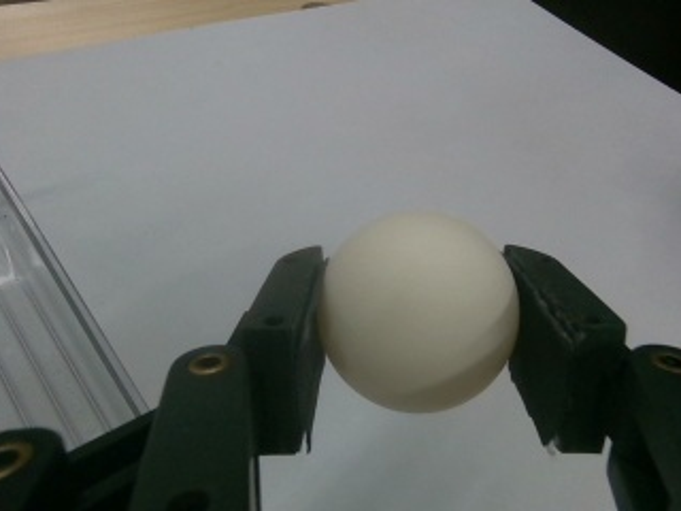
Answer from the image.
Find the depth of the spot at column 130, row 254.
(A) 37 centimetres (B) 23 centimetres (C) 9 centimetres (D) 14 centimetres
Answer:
(B) 23 centimetres
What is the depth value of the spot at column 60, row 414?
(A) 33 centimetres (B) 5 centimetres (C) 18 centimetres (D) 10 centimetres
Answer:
(C) 18 centimetres
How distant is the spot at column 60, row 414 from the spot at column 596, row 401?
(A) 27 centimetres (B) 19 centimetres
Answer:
(B) 19 centimetres
